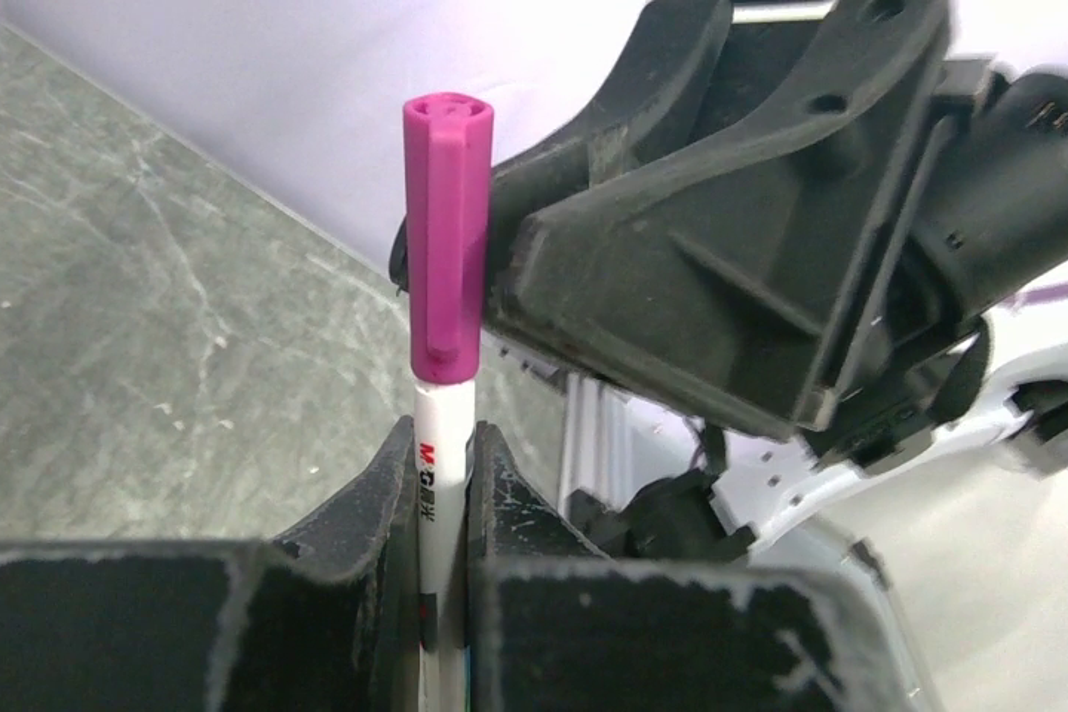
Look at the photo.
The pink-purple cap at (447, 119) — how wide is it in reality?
1.1 cm
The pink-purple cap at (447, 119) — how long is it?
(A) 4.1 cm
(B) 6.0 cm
(A)
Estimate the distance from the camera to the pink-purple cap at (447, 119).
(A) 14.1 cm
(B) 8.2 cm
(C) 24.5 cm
(B)
